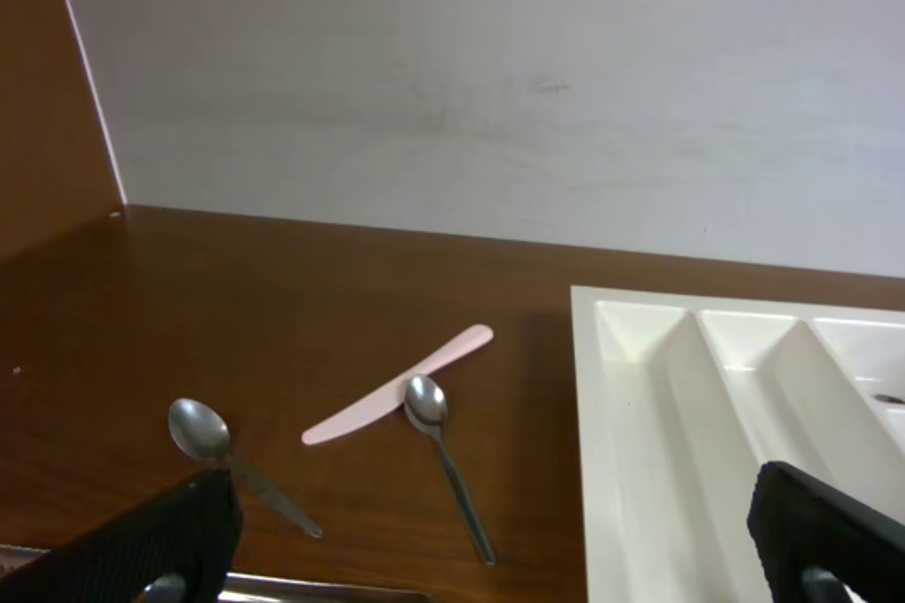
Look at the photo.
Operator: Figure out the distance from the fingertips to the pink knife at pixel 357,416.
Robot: 0.281 m
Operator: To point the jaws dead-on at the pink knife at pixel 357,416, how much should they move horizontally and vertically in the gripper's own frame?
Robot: 0.093 m left / 0.152 m down
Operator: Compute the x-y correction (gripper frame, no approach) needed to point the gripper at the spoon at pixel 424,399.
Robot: 0.048 m left / 0.137 m down
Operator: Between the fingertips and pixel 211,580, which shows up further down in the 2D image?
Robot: pixel 211,580
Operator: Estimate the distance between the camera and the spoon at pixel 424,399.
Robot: 0.349 m
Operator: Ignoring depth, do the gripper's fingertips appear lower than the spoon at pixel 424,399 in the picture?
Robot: yes
